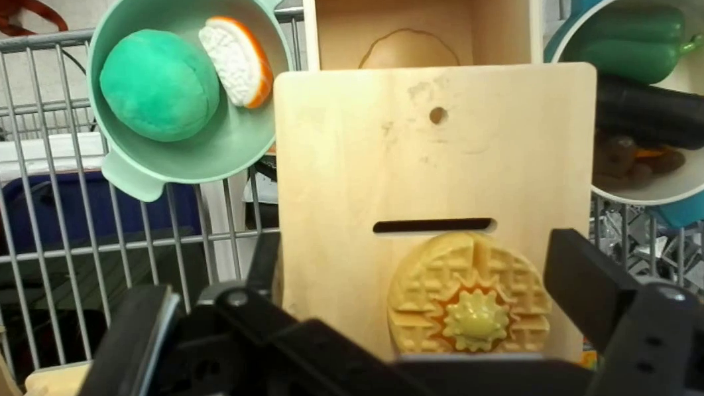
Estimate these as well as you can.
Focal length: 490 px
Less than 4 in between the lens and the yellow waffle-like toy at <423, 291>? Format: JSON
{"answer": false}
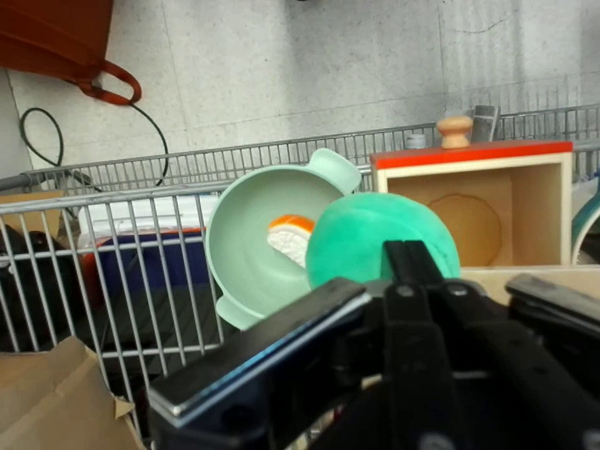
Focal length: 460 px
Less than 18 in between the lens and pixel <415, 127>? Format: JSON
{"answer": false}
